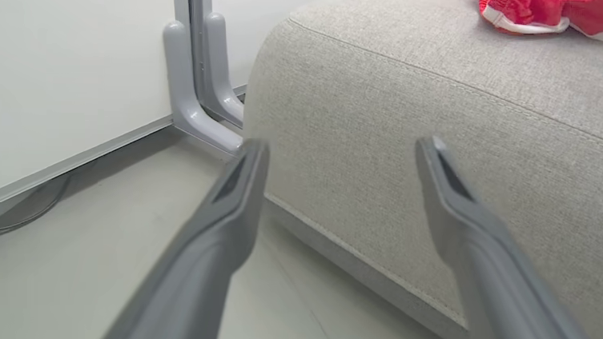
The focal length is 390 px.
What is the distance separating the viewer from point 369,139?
0.356 metres

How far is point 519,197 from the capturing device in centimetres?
28.2

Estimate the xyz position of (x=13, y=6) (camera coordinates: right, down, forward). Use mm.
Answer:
(-326, -185, 457)

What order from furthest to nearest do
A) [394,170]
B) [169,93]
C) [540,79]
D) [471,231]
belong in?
[169,93]
[394,170]
[540,79]
[471,231]

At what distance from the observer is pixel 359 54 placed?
0.353 m

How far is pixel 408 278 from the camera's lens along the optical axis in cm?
40.0

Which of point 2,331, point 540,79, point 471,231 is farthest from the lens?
point 2,331

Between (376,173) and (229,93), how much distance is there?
0.482 meters

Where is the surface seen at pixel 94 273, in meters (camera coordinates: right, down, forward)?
(-0.264, 0.132, 0.559)

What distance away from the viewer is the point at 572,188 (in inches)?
10.15

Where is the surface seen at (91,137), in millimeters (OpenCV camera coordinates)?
(-307, -50, 617)

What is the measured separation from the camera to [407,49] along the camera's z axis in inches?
13.26

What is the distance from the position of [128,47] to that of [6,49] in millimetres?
150

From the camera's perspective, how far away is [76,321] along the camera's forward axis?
1.672 ft

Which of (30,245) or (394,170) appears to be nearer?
(394,170)

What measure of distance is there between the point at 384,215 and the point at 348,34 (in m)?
0.180

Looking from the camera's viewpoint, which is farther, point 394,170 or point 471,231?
point 394,170

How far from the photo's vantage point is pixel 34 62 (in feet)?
1.661

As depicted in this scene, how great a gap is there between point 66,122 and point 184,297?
59.8 centimetres

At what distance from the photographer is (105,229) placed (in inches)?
24.31

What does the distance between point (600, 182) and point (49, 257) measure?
2.091ft

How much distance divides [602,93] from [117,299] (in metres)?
0.566

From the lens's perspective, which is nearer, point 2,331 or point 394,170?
point 394,170
